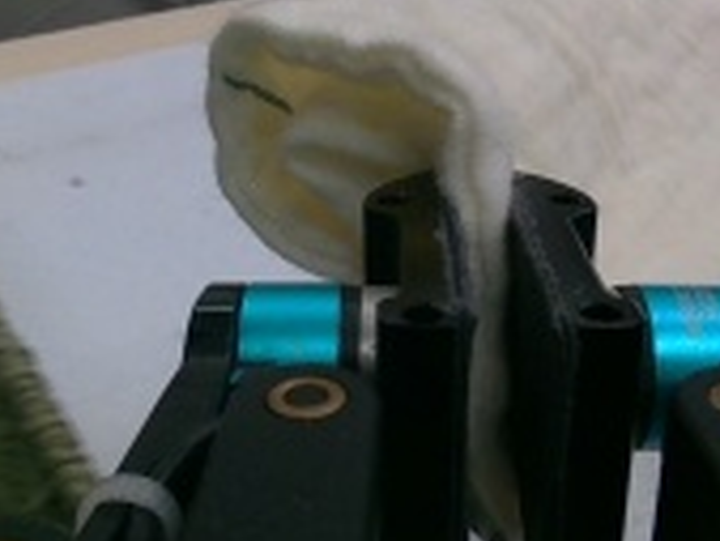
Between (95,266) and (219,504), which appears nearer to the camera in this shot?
(219,504)

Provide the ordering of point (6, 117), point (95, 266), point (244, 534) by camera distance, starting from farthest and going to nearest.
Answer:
point (6, 117), point (95, 266), point (244, 534)

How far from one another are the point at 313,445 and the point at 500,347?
1.39 inches

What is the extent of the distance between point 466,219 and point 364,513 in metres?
0.047

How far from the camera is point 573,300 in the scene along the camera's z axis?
8.1 centimetres

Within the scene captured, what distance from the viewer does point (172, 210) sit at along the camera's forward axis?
38.9cm

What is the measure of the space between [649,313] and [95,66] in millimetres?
434

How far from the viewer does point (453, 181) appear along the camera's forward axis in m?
0.104

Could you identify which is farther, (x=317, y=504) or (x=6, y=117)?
(x=6, y=117)

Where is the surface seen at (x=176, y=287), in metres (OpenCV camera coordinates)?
(-0.069, 0.006, 0.355)

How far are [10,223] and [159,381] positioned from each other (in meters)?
0.106

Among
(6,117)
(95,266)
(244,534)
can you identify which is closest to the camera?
(244,534)

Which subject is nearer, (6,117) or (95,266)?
(95,266)

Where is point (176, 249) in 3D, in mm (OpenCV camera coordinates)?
(-73, -9, 371)

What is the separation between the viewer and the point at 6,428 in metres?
0.170

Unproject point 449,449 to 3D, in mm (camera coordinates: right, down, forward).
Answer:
(8, 15, 81)

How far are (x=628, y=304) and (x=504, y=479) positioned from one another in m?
0.025

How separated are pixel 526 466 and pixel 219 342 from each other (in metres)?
0.032

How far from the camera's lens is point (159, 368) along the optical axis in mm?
324

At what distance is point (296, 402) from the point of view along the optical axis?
7.1 centimetres

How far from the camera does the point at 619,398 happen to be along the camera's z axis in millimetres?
79

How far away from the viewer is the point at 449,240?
0.094m

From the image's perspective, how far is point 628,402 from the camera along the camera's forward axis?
0.079 metres
